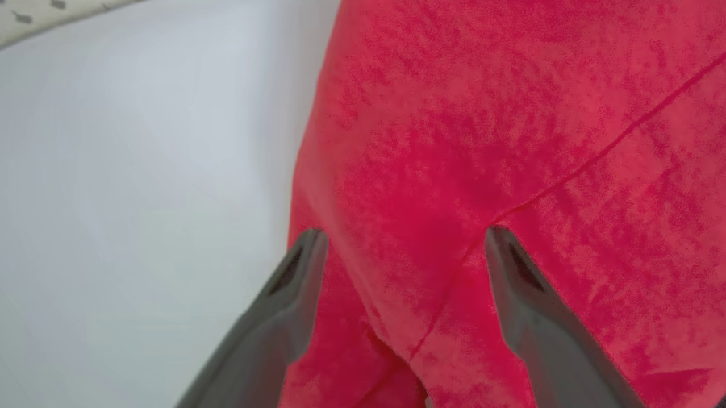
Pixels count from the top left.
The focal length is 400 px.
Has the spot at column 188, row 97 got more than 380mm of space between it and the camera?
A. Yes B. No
B

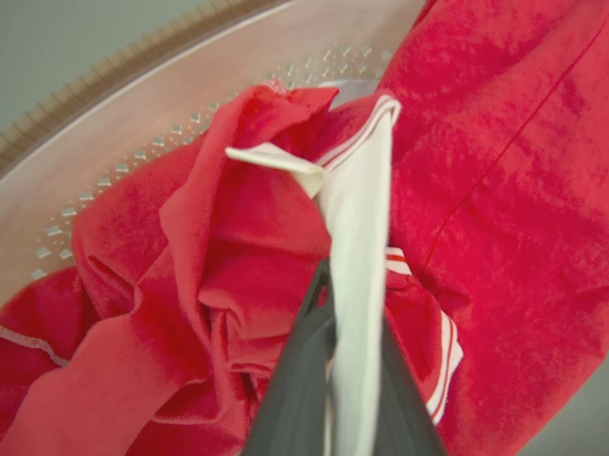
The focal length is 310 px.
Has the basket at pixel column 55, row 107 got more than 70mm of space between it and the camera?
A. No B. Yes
B

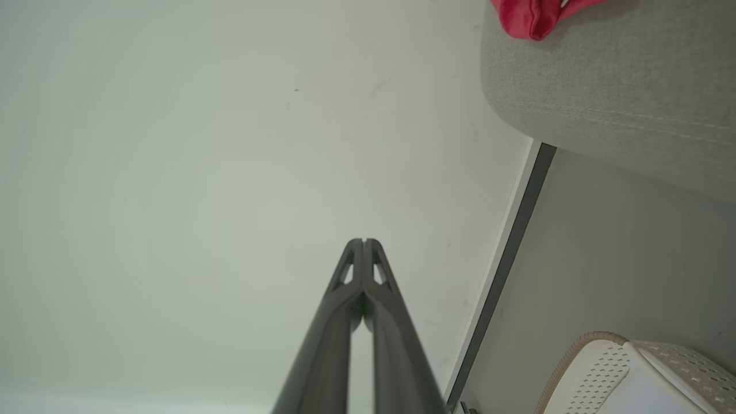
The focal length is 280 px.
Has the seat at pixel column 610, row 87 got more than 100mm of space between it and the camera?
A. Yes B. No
A

